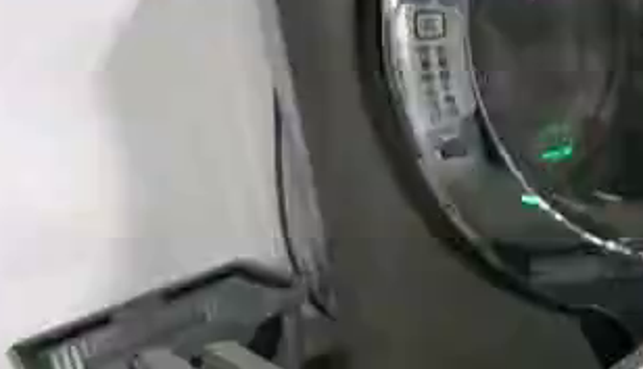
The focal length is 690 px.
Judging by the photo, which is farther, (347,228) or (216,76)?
(216,76)

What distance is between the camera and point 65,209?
1.168 m

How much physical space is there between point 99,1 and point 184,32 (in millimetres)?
139

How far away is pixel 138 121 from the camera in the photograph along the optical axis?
1185 mm

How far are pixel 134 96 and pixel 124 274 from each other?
0.296 m

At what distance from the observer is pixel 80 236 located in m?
1.178

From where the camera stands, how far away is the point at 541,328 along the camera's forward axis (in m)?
0.580

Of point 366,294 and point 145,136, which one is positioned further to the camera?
point 145,136

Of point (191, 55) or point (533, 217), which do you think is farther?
point (191, 55)

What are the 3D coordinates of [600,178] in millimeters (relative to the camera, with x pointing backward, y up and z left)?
(-589, 5, -249)

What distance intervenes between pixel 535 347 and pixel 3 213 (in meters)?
0.887

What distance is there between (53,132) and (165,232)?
0.240 metres

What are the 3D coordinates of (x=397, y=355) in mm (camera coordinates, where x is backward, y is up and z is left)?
(-570, -141, -64)

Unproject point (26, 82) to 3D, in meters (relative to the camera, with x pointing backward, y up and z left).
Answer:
(-1.131, 0.161, 0.455)

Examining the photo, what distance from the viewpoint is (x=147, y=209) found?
47.33 inches

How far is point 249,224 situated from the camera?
125.7cm

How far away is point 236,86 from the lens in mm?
1229

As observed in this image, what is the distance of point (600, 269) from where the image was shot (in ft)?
1.854

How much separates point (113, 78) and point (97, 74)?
2.6 cm

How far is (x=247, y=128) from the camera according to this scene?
1.240 metres

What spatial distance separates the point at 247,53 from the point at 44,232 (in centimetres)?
44.1
